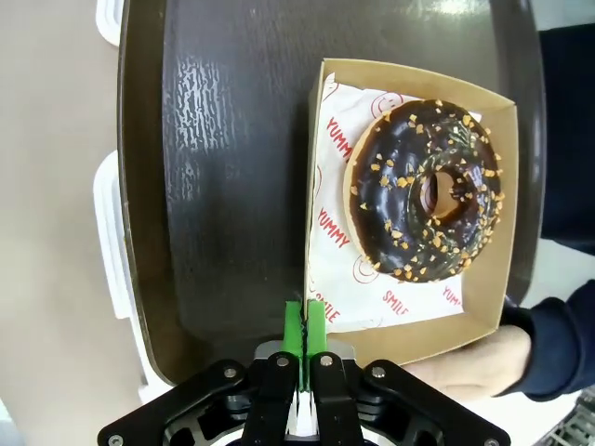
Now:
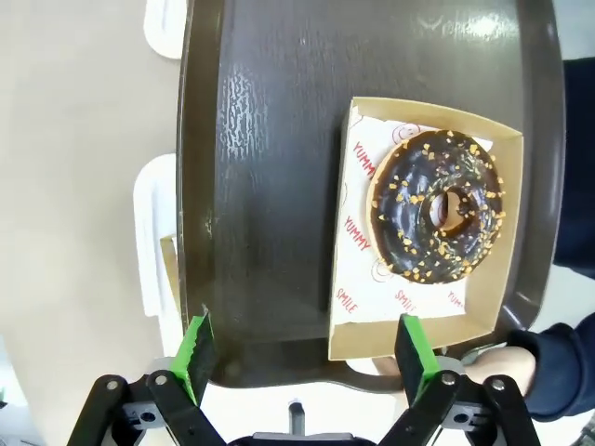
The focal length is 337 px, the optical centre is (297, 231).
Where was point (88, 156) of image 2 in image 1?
[46, 158]
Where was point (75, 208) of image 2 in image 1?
[37, 213]
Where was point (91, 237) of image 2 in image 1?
[55, 241]
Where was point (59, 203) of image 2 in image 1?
[21, 209]
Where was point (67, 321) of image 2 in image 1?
[40, 330]
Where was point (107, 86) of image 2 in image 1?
[61, 84]
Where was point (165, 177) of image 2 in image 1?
hidden
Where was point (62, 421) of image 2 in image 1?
[48, 433]
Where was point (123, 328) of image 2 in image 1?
[96, 333]
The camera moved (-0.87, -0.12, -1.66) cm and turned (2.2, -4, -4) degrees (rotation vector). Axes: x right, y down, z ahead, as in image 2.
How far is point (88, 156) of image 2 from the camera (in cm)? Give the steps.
In image 1: (46, 158)
Lens distortion: too large to triangulate
Depth ≈ 32.8 cm
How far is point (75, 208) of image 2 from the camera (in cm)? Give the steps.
In image 1: (37, 213)
Lens distortion: too large to triangulate
Depth ≈ 33.5 cm
